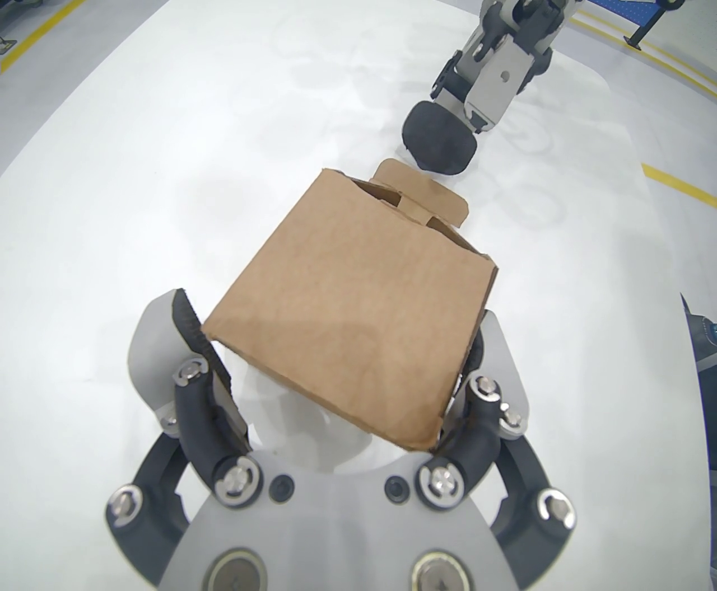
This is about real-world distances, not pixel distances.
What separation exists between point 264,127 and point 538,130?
0.289 meters

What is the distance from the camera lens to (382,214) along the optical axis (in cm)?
10.0

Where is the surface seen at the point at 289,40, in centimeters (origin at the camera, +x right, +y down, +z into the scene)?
(-5.5, -27.0, 26.4)

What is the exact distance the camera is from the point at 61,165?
0.179m

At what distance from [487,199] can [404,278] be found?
7.46 inches

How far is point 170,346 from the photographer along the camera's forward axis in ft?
0.265

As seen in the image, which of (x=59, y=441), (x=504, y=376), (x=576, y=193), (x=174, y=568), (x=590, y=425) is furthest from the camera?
(x=576, y=193)

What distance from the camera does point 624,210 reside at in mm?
261

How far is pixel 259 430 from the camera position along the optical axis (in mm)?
141

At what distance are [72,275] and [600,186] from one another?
464 mm

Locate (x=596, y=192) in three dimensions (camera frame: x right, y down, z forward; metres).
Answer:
(0.262, -0.112, 0.261)

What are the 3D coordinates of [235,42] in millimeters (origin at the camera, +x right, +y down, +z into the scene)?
(-108, -257, 251)

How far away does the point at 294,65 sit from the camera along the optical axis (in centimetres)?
25.1

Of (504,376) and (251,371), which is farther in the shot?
(251,371)

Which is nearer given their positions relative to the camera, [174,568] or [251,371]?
[174,568]

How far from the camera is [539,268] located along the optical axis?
0.212 m

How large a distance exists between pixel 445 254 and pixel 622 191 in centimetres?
33.6

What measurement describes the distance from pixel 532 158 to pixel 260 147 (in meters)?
0.263

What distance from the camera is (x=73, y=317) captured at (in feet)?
0.479

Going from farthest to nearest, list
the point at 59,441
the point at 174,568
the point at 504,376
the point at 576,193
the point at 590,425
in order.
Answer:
1. the point at 576,193
2. the point at 590,425
3. the point at 59,441
4. the point at 504,376
5. the point at 174,568

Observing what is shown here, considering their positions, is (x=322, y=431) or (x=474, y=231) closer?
(x=322, y=431)

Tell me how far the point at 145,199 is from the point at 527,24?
0.824 ft

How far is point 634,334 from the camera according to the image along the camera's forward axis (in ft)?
0.680
